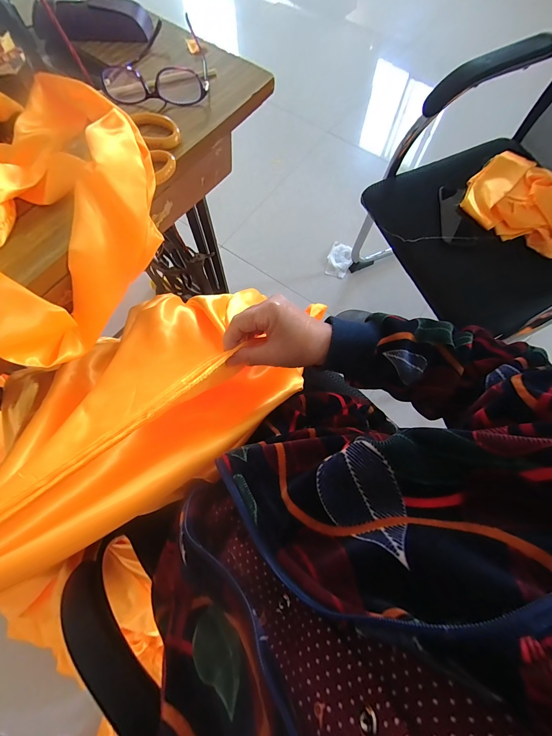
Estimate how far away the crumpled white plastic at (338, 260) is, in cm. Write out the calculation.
Edge pixels: (344, 244), (333, 277)
Actual size ≈ 13.5 cm
Size in pixels = √((344 - 333)² + (277 - 244)²) = 35 px
Focal length ≈ 310 px
Distance = focal length · actual size / size in pixels = 310 · 13.5 / 35 = 119.6 cm
